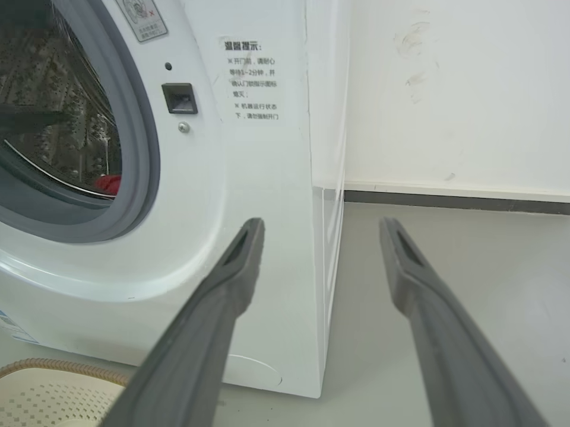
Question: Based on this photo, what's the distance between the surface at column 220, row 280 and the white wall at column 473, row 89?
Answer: approximately 80.1 centimeters

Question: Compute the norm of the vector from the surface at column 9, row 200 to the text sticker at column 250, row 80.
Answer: approximately 37.8 centimeters

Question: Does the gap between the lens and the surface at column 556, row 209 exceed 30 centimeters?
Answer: yes

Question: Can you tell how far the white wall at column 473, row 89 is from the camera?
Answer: approximately 65.0 centimeters

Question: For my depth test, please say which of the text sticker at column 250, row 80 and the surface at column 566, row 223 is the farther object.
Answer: the surface at column 566, row 223

